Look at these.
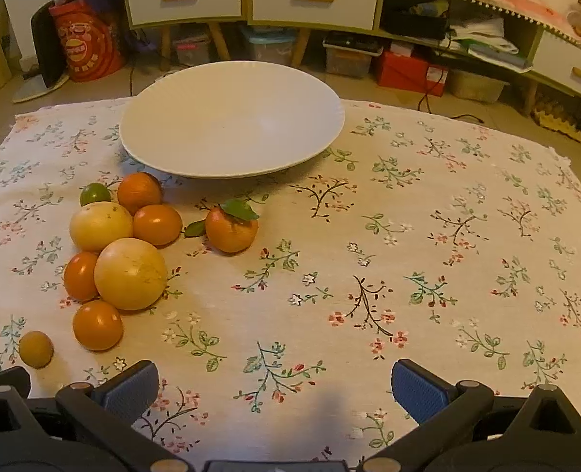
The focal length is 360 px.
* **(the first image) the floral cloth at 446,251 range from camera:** 27.2 cm
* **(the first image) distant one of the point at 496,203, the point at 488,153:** The point at 488,153
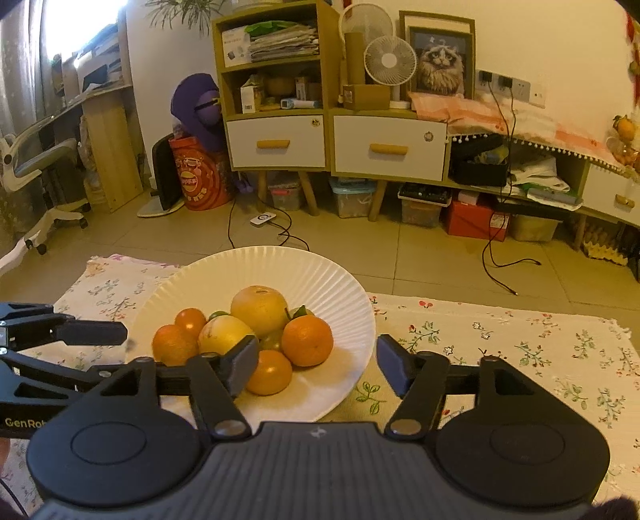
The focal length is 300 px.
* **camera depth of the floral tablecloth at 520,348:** 22.9 cm
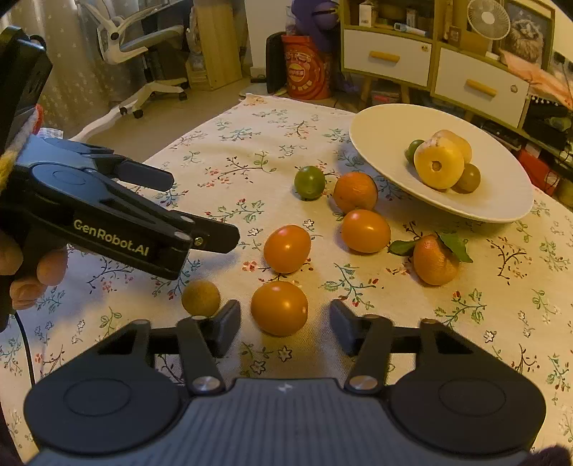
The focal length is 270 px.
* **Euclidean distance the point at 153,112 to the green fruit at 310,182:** 166.2 cm
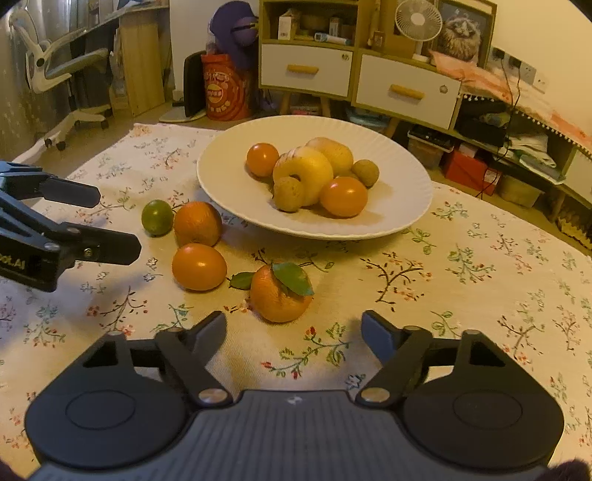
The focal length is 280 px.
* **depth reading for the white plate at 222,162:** 23.8 cm
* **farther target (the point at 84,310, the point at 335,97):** The point at 335,97
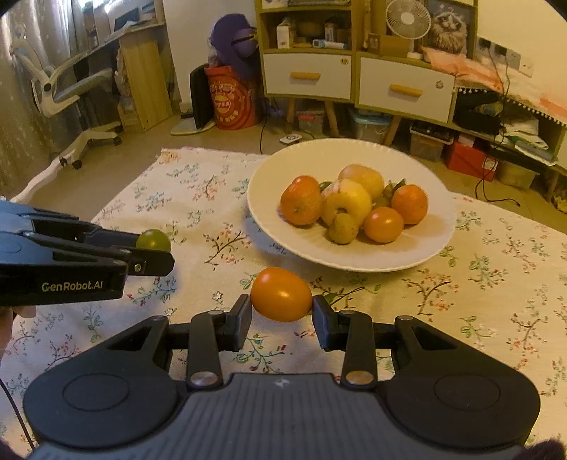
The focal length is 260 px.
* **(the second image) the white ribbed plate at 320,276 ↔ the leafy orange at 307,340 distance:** 9.3 cm
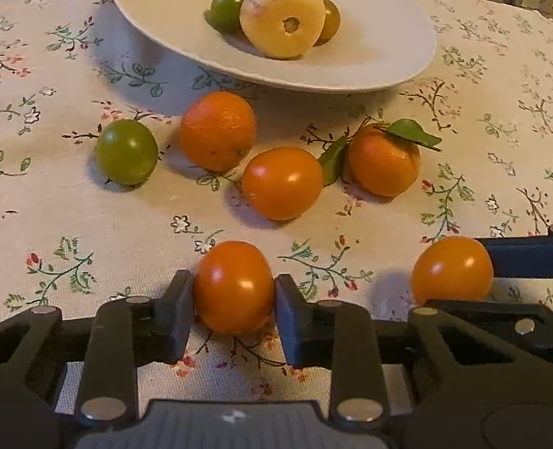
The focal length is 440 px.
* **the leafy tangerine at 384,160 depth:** 20.6 cm
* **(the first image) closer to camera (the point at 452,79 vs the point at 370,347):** The point at 370,347
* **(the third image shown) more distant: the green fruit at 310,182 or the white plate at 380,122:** The white plate
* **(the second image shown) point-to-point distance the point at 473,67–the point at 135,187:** 188.6 cm
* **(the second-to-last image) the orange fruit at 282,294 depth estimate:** 13.2 cm
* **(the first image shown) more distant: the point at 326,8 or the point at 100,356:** The point at 326,8
